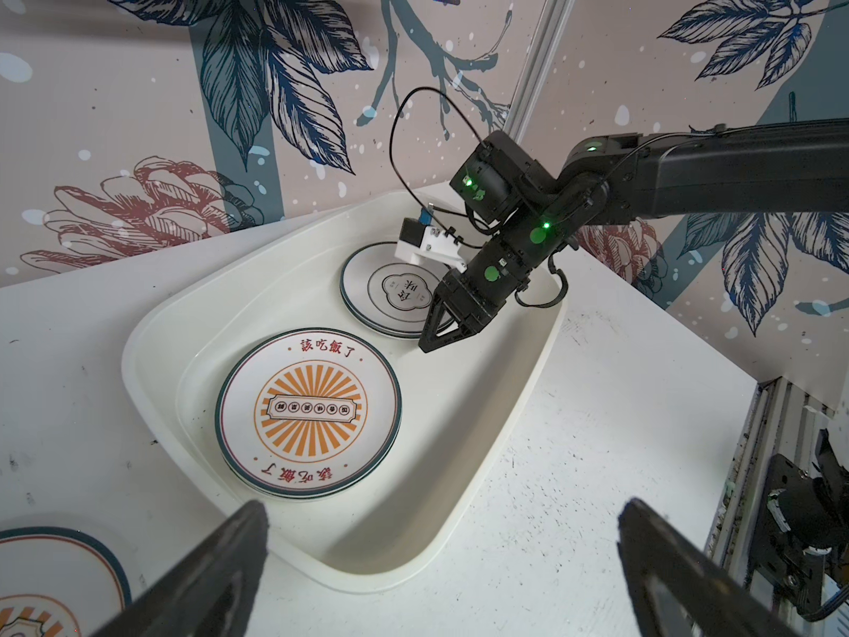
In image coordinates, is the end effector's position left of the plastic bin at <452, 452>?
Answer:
Yes.
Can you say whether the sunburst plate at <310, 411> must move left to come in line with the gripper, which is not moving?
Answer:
No.
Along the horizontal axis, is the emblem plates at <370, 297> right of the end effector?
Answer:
No.
